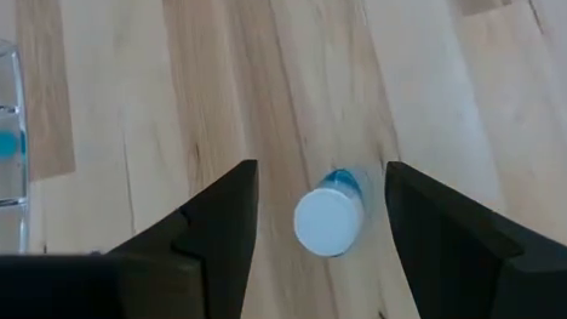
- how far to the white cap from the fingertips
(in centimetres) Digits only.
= 2.9
